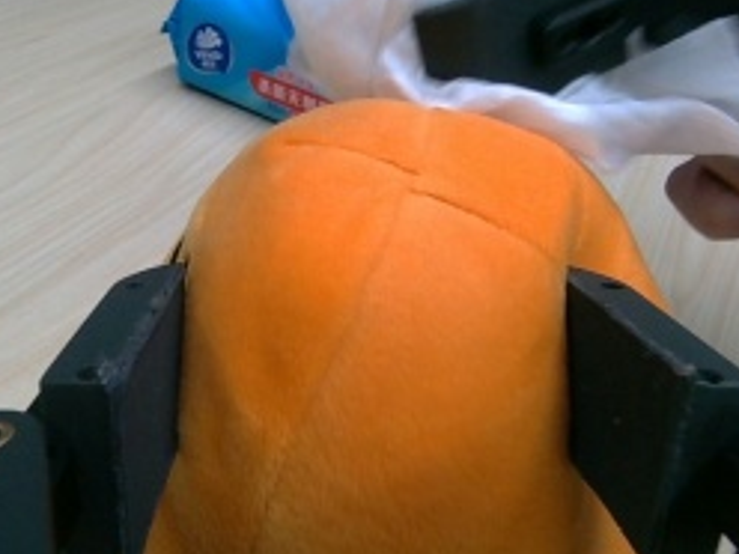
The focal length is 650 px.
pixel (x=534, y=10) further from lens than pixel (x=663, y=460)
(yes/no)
Yes

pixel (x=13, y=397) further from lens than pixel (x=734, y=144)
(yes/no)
Yes

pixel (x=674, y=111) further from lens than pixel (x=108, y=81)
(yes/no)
No

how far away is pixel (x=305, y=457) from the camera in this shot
7.9 cm.

